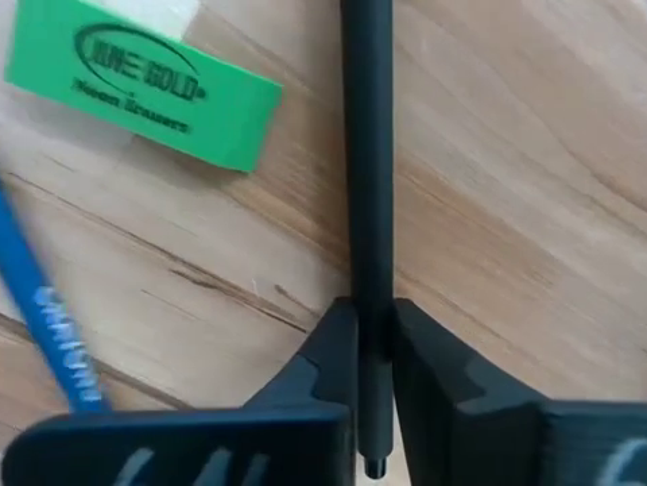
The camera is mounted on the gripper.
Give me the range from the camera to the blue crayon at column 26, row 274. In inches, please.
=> Its depth is about 4.0 in.
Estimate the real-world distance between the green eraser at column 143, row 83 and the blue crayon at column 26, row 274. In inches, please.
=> I'd say 2.1 in.
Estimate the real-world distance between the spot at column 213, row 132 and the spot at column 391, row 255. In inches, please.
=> Approximately 1.8 in.
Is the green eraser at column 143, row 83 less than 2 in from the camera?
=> No.
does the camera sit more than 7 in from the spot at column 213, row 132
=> No.
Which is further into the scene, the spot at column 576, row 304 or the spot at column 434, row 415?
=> Farther: the spot at column 576, row 304
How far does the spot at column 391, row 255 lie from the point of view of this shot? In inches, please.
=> About 3.9 in.
